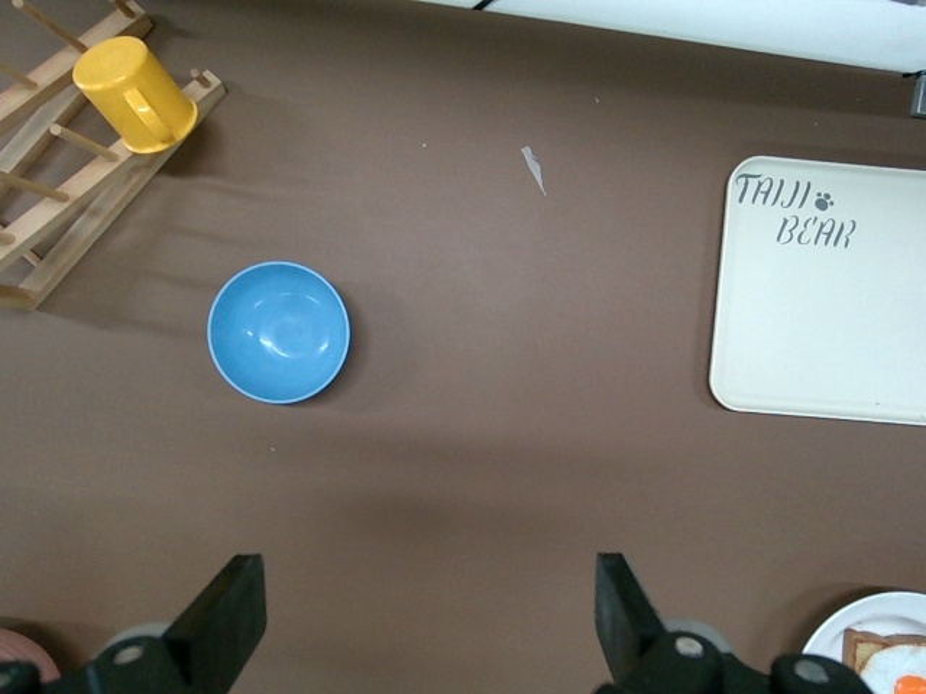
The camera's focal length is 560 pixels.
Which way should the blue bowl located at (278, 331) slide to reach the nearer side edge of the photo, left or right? Left.
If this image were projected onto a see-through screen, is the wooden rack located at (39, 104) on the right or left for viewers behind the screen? Right.
